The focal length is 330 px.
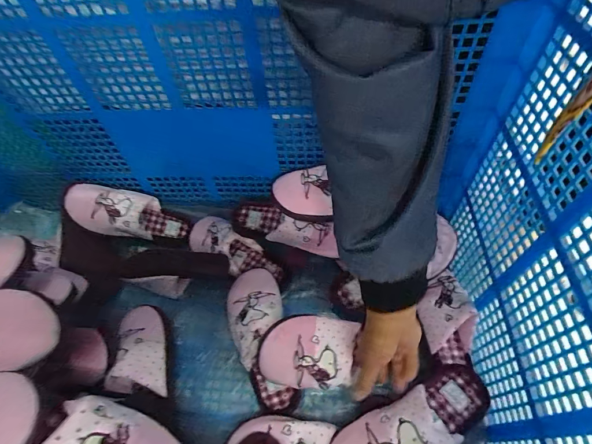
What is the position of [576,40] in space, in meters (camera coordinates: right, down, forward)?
(0.282, -0.183, 0.332)

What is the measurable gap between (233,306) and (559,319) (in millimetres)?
450

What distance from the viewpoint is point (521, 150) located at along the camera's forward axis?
0.426 metres

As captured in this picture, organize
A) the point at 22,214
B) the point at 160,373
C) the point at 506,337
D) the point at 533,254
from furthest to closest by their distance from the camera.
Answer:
the point at 22,214 > the point at 160,373 > the point at 506,337 > the point at 533,254

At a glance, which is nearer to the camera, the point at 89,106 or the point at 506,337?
the point at 506,337

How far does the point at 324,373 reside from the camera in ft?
1.613

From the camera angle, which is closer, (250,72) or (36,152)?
(250,72)

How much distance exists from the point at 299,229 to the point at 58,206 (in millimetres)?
641

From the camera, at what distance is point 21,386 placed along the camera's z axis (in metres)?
0.277

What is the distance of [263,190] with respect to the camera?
674 mm

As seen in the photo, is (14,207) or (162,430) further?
(14,207)

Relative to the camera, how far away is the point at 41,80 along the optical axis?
521mm

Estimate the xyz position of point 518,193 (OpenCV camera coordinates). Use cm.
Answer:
(29.0, -3.7, 42.9)

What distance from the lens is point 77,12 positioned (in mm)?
428

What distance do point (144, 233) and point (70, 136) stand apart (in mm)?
213

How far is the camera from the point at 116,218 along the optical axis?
618 mm

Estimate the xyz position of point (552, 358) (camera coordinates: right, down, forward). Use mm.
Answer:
(280, 149, 359)

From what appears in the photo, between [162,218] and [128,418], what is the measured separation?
17.85 inches

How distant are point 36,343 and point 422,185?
41.8 cm

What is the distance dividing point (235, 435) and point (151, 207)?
44.4cm

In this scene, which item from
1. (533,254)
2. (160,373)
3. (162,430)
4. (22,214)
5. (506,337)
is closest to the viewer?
(162,430)

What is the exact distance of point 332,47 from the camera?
214mm

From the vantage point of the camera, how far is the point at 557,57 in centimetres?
35.9
